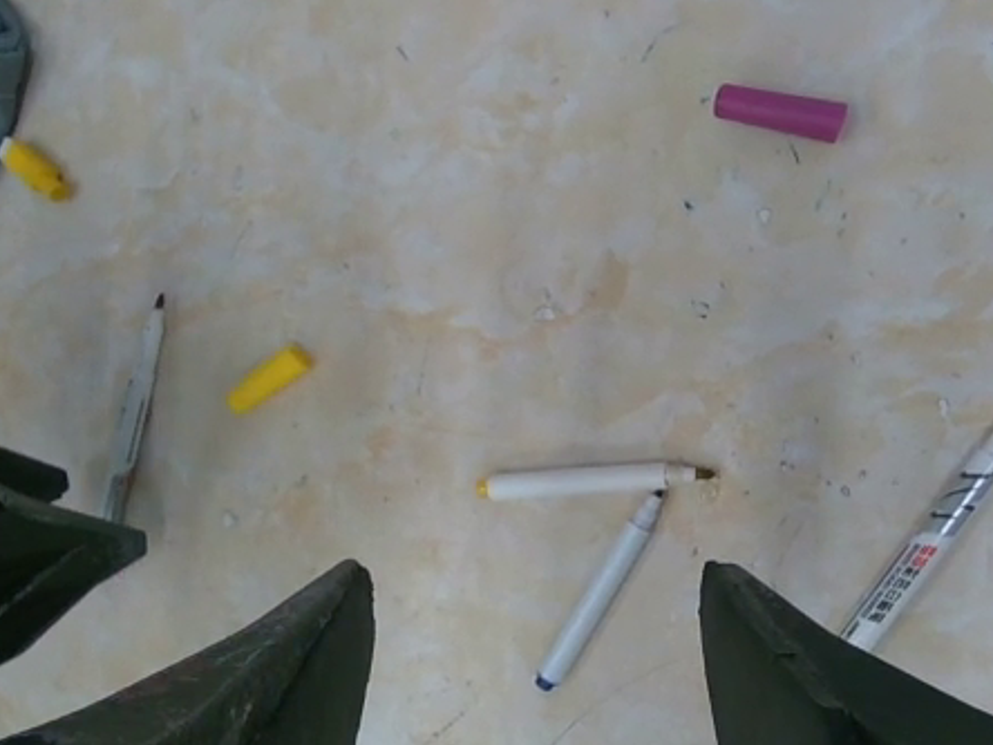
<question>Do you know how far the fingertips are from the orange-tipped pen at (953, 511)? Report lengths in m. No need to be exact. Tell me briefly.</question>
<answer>Approximately 0.17 meters.</answer>
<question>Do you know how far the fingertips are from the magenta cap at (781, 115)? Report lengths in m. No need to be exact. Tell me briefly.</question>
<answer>Approximately 0.19 meters.</answer>
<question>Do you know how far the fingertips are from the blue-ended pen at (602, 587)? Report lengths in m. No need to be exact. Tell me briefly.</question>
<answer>Approximately 0.16 meters.</answer>
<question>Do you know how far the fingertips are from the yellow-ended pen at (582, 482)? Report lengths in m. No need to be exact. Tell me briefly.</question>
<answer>Approximately 0.16 meters.</answer>
